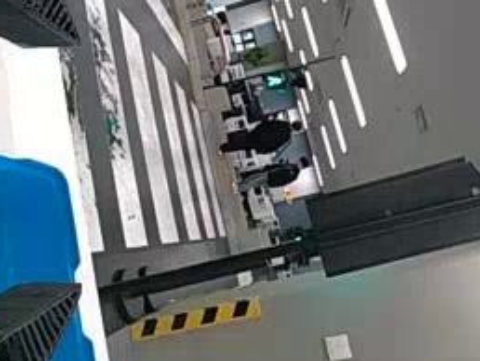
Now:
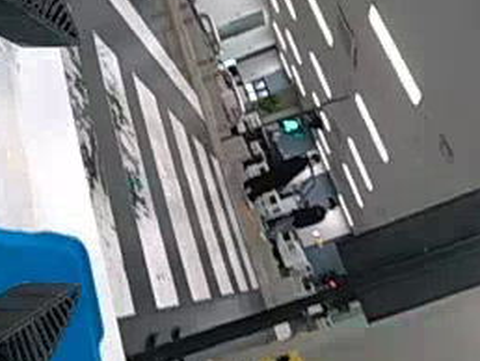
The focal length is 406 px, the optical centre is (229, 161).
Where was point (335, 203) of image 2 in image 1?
[309, 162]
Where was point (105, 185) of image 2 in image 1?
[82, 121]
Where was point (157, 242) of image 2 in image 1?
[130, 184]
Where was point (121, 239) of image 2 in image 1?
[96, 177]
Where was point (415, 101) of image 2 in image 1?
[400, 70]
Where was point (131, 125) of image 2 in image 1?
[112, 63]
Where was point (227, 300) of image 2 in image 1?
[195, 245]
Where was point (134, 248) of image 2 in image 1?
[108, 187]
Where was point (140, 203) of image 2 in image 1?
[117, 144]
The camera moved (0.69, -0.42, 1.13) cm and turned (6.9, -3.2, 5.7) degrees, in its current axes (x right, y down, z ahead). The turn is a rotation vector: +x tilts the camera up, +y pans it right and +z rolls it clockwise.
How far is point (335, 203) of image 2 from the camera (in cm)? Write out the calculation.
Match in image 1: (309, 162)
Lens distortion: small
Without the rotation = (309, 162) rotated by (-6.9, 3.2, -5.7) degrees = (336, 202)
Parallax in x = 336 − 335 = 1 px, too small to triangulate
Depth by eye ≈ 1056.3 cm
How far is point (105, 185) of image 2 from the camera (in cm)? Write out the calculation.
Match in image 1: (82, 121)
Lens distortion: small
Without the rotation = (82, 121) rotated by (-6.9, 3.2, -5.7) degrees = (107, 184)
Parallax in x = 107 − 105 = 2 px, too small to triangulate
Depth by eye ≈ 253.0 cm
